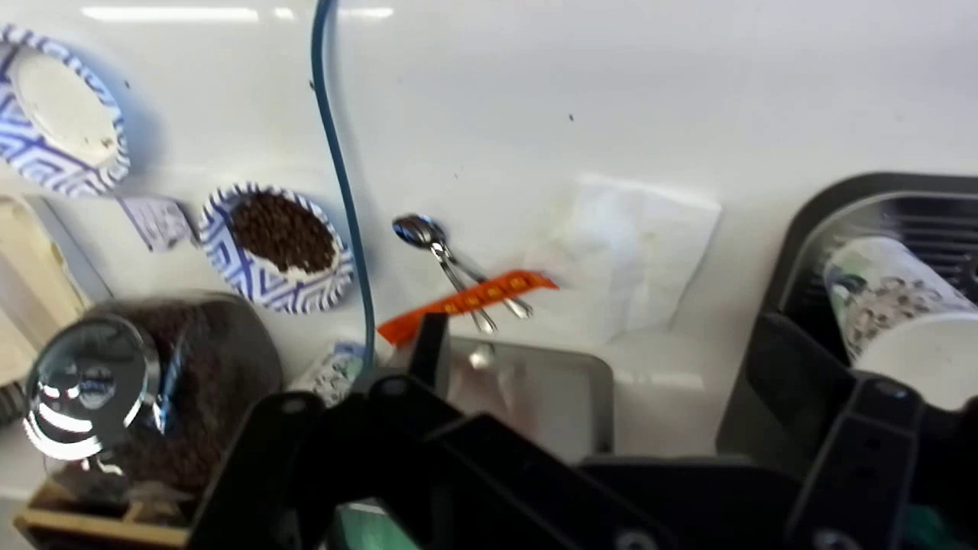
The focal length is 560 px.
Between the orange packet and the drip tray, the one lying at greater depth is the orange packet.
The estimated width of the patterned bowl is 15.3 cm.
The estimated distance from the paper cup near (878, 297) to the patterned bowl near (264, 281) is 53.6 cm.
